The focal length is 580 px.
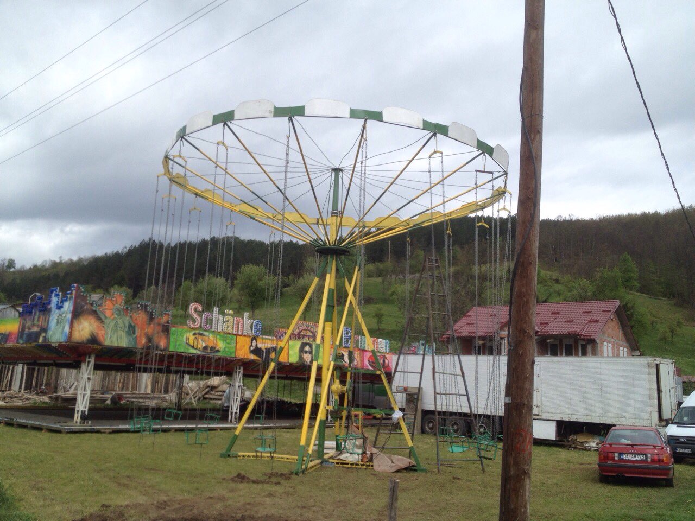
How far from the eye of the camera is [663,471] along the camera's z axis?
13.0m

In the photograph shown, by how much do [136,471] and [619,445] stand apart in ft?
36.6

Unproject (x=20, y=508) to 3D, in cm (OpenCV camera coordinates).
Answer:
(-502, 381, 894)

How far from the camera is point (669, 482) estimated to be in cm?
1338

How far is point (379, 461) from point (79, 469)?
23.9 ft

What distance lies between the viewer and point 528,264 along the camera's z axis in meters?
6.54

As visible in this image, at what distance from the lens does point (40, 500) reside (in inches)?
384

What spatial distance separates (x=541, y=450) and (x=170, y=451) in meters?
13.0

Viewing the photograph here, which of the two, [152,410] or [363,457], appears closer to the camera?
[363,457]

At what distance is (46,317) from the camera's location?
22.4 m

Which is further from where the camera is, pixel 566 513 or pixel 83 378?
pixel 83 378

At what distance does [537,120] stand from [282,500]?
8217 mm

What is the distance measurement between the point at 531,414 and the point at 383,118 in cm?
818

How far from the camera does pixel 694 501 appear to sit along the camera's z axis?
36.3 feet

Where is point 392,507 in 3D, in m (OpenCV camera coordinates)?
(0.46, 2.53, 5.96)

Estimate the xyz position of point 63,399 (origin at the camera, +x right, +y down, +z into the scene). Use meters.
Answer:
(-19.06, 9.30, 39.03)

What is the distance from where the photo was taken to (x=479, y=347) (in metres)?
36.4

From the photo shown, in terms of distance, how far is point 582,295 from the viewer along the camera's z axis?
65.4 metres

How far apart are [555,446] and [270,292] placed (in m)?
12.6

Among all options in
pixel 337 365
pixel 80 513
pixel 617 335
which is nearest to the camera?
pixel 80 513

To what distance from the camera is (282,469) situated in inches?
580

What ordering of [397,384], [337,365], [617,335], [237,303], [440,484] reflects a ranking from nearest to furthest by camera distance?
1. [440,484]
2. [337,365]
3. [397,384]
4. [617,335]
5. [237,303]

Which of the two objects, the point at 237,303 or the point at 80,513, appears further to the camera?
the point at 237,303
